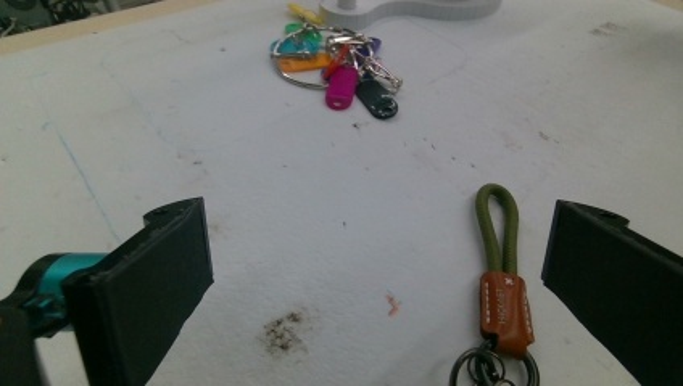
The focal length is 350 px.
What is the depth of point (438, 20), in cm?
38.3
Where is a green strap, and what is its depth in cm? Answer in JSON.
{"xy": [501, 262], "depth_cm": 18.6}
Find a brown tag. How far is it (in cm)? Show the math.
Location: (506, 314)
Edge pixels: (507, 274), (507, 354)
Span in pixels = 354 - 274 = 80 px
True span ≈ 3.8 cm
Distance from the camera = focal length * true span / span in pixels = 350 * 3.8 / 80 = 16.6 cm
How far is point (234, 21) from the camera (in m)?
0.352
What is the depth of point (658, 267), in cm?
6.4
